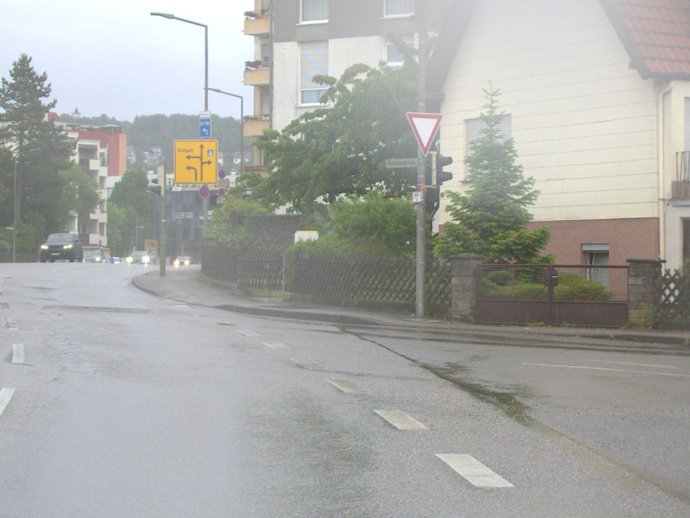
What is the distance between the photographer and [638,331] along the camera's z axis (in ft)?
91.1

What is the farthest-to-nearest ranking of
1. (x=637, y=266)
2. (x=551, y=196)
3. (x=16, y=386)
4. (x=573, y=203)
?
(x=573, y=203) → (x=551, y=196) → (x=637, y=266) → (x=16, y=386)

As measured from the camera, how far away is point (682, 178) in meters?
32.8

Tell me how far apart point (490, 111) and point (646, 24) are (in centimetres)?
561

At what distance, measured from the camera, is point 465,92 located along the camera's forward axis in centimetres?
3871

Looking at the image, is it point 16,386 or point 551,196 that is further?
point 551,196

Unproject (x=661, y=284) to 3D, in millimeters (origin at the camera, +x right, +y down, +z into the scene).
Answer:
(4957, 394, 28891)

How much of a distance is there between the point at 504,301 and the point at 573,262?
15.7 feet

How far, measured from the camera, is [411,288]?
32.7 metres

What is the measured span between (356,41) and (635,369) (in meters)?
44.3

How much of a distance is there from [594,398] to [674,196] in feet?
53.7

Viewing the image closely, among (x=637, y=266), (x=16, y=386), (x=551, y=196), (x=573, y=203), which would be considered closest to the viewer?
(x=16, y=386)

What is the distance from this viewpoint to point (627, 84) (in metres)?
33.8

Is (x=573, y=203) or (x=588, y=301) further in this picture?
(x=573, y=203)

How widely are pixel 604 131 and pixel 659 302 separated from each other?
6388 millimetres

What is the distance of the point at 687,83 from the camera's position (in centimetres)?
3258

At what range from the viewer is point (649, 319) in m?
29.0

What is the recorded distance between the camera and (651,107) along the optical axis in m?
33.3

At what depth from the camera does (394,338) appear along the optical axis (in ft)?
84.9

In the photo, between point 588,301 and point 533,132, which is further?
point 533,132

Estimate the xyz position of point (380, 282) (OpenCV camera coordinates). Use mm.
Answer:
(637, 428, 33362)

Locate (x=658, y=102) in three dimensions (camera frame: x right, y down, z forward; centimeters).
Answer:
(563, -280, 3312)

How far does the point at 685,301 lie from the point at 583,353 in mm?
5763
